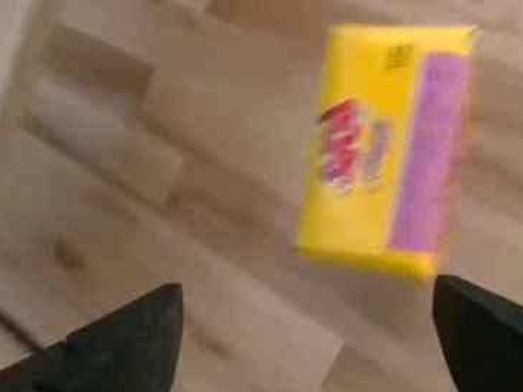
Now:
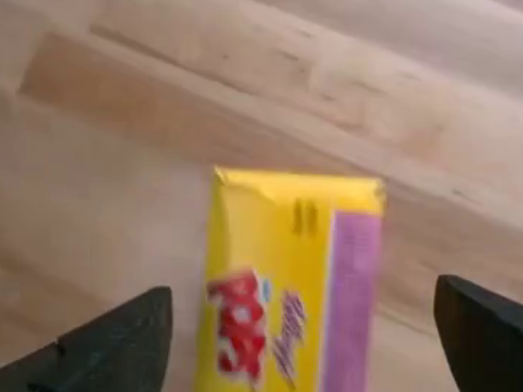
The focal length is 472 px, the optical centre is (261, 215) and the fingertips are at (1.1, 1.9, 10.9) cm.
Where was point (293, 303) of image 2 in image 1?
[382, 125]
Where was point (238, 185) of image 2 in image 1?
[349, 35]
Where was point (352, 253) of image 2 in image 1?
[438, 87]
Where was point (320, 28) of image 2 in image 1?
out of view
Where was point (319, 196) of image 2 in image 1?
[414, 42]
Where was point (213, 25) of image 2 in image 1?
out of view
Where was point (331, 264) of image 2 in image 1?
[415, 94]
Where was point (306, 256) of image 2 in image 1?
[395, 87]
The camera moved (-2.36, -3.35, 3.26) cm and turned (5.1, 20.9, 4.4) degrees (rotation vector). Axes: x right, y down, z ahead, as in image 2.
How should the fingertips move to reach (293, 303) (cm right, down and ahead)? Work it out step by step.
Match in image 1: (382, 125)
Lens distortion: small
With the camera's turn undone = (382, 125) rotated by (-5.1, -20.9, -4.4) degrees = (201, 168)
Parallax in y = 168 - 303 = -135 px
Pixels from centre = 168 - 215 = -47 px
Depth = (focal length × move down - pixels from centre × move ahead) / parallax = (472 × (-3.35) - (-47) × 3.26) / (-135) = (-1581.2 - (-153.22)) / (-135) = -1427.98 / (-135) = 10.6 cm
Right of the camera = (x - centre x) × depth / focal length = (293 - 261) × 10.6 / 472 = 0.7 cm
Down from the camera = (y - centre y) × depth / focal length = (303 - 215) × 10.6 / 472 = 2.0 cm
Offset = (right, down, depth) - fingertips = (0.7, 2.0, 10.6) - (1.1, 1.9, 10.9) = (-0.4, 0.1, -0.3) cm
If I closed now, would that point be between the fingertips? yes
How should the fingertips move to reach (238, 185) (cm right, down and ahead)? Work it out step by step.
Match in image 1: (349, 35)
Lens distortion: small
With the camera's turn undone = (349, 35) rotated by (-5.1, -20.9, -4.4) degrees = (163, 82)
Parallax in y = 82 - 185 = -103 px
Pixels from centre = 82 - 215 = -133 px
Depth = (focal length × move down - pixels from centre × move ahead) / parallax = (472 × (-3.35) - (-133) × 3.26) / (-103) = (-1581.2 - (-433.58)) / (-103) = -1147.62 / (-103) = 11.1 cm
Right of the camera = (x - centre x) × depth / focal length = (238 - 261) × 11.1 / 472 = -0.5 cm
Down from the camera = (y - centre y) × depth / focal length = (185 - 215) × 11.1 / 472 = -0.7 cm
Offset = (right, down, depth) - fingertips = (-0.5, -0.7, 11.1) - (1.1, 1.9, 10.9) = (-1.6, -2.6, 0.2) cm
If I closed now, would that point be between the fingertips? no
